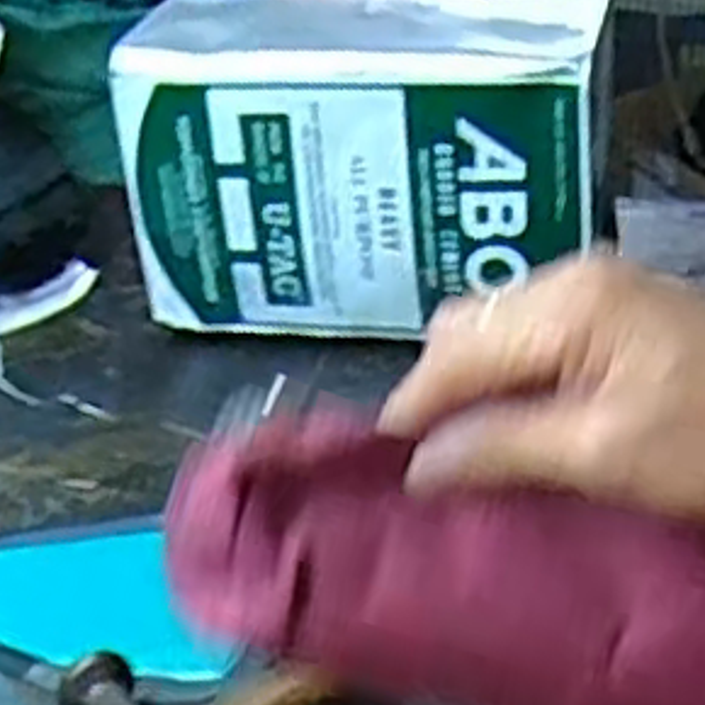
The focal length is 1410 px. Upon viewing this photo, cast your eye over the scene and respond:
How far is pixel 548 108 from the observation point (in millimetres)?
616

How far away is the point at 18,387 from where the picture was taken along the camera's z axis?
0.725 metres

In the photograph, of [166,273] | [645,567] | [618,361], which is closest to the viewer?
[618,361]

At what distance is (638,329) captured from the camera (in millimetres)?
364

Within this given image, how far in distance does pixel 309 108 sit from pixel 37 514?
0.222 metres

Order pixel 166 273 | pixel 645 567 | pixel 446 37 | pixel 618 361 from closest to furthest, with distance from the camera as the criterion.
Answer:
pixel 618 361, pixel 645 567, pixel 446 37, pixel 166 273

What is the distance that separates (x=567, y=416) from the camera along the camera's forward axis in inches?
14.90

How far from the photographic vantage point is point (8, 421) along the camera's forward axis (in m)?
0.695

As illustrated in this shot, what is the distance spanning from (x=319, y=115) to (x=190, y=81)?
6.3cm

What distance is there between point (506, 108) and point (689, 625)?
0.284 m

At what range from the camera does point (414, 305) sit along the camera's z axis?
0.687 metres

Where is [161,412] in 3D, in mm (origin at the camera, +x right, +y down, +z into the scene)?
(-94, 29, 691)

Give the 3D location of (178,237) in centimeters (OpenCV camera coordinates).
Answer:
(-8.7, -5.8, 70.2)

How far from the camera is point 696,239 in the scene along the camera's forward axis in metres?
0.775

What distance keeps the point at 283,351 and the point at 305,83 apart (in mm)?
145

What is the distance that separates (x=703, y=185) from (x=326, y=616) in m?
1.707

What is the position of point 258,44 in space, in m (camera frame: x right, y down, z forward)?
(-0.044, -0.146, 0.666)

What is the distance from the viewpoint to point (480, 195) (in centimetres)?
64.4

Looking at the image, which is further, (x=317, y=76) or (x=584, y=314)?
(x=317, y=76)

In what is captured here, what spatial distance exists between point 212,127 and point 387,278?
110mm

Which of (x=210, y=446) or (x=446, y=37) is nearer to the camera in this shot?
(x=210, y=446)

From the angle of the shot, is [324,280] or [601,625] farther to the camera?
[324,280]

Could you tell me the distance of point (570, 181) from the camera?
63.4cm
